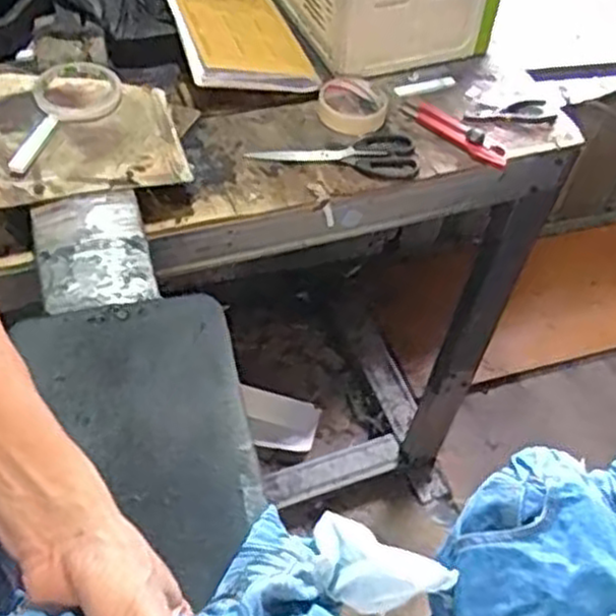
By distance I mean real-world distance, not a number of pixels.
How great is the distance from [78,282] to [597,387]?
1.294 m

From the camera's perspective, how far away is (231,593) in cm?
47.6

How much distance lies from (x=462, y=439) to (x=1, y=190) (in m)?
1.144

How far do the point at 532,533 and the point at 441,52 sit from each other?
1.918 ft

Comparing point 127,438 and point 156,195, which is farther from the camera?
point 156,195

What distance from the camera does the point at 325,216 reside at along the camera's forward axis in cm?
85.5

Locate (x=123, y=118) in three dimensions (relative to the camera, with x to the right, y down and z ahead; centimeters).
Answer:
(-18.8, -19.4, 79.6)

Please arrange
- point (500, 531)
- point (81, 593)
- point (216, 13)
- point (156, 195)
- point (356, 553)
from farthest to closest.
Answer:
1. point (216, 13)
2. point (156, 195)
3. point (500, 531)
4. point (356, 553)
5. point (81, 593)

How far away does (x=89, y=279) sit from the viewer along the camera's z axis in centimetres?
67.7

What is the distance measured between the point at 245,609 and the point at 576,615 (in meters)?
0.260

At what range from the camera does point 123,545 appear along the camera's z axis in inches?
17.27

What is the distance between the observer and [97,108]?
0.793m

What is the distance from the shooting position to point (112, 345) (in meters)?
0.634

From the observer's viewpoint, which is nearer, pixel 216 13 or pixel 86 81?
pixel 86 81

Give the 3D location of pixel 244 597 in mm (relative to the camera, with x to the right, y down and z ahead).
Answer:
(-36, 166, 459)

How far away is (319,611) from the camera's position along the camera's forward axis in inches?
20.59

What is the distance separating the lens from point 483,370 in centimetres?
165.8

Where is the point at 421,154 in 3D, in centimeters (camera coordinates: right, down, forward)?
(12.8, -17.4, 87.6)

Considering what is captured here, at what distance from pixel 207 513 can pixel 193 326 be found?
0.534 ft

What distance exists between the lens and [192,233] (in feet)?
2.736

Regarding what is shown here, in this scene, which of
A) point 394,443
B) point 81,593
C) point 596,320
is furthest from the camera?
point 596,320

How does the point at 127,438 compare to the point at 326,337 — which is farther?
the point at 326,337

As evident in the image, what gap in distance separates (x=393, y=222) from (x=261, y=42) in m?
0.267
